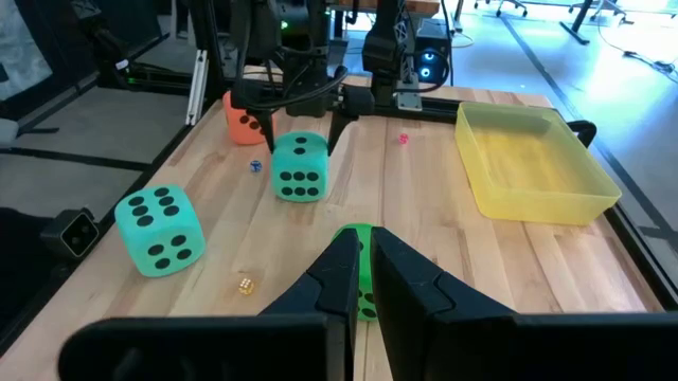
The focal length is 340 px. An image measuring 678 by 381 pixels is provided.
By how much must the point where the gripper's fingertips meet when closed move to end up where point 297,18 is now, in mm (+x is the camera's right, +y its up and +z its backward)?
(-53, 202, -263)

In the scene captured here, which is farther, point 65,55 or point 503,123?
point 65,55

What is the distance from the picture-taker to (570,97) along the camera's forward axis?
2.726m

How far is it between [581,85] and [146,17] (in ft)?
12.804

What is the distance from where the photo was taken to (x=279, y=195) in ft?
1.677

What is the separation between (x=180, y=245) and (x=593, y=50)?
4.552 m

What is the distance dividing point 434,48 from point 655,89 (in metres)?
2.192

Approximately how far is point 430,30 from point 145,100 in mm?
2045

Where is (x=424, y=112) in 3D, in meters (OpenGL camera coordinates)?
(0.182, 0.157, -0.717)

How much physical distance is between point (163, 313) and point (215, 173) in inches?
9.84

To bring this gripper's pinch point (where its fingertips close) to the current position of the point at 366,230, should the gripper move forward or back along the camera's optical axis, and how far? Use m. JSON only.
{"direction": "forward", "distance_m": 0.278}

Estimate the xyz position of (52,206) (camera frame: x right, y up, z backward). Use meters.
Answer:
(-1.356, -0.090, -1.628)

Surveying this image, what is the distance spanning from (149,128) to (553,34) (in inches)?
169.79

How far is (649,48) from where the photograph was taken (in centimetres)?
349.3

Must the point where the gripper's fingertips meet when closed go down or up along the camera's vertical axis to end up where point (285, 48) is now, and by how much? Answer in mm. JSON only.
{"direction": "up", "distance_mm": 175}

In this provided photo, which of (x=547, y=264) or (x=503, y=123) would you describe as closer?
(x=547, y=264)

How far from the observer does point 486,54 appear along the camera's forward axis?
3.345 meters

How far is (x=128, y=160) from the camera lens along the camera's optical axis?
1920mm

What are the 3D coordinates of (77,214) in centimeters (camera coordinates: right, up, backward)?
(-31.7, -3.2, -41.9)

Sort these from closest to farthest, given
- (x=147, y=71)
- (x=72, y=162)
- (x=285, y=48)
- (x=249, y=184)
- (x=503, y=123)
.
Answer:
(x=285, y=48) < (x=249, y=184) < (x=503, y=123) < (x=147, y=71) < (x=72, y=162)

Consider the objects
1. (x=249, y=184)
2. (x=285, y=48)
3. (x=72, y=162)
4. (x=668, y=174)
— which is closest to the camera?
(x=285, y=48)

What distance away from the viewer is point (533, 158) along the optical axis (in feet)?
2.102

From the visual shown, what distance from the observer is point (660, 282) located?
1.404 feet

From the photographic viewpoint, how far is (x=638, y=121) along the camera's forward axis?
2499mm

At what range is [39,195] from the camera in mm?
1686

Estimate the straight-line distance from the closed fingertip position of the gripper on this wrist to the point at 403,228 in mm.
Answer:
400

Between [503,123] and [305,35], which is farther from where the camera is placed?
[503,123]
